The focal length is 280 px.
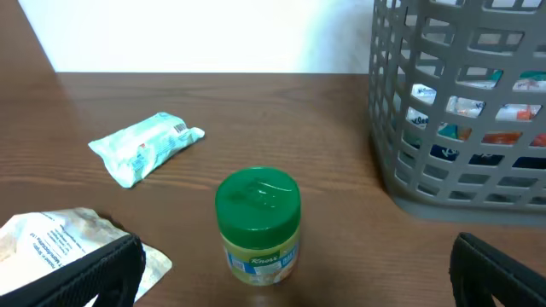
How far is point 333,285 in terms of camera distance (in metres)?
0.241

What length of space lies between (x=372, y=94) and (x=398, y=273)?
0.714 feet

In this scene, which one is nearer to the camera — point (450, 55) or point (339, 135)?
point (450, 55)

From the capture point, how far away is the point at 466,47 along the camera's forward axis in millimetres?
172

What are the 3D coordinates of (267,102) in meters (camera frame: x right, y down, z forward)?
(-0.014, -0.094, 0.506)

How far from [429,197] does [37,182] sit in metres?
0.463

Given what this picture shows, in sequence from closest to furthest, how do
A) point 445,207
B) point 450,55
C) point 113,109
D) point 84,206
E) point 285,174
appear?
point 450,55, point 285,174, point 445,207, point 84,206, point 113,109

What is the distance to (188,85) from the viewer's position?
0.570 m

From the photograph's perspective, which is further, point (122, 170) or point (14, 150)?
point (14, 150)

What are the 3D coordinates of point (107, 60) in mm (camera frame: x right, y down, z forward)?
(-382, -212, 625)

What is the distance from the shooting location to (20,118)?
0.477 metres

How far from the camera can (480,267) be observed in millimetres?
76

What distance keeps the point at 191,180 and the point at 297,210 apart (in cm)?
18.8

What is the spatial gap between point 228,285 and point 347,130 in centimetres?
28.7

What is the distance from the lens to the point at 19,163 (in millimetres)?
380

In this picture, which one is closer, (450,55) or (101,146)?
(450,55)

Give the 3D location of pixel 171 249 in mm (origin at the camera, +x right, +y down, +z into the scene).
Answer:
(-102, 94, 272)

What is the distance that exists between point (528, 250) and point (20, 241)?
0.447 metres

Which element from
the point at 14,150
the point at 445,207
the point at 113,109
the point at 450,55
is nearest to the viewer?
the point at 450,55

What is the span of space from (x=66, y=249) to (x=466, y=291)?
0.876 ft

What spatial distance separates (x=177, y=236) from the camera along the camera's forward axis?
283 mm

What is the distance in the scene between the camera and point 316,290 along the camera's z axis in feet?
0.780

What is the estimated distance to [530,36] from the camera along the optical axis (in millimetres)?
155
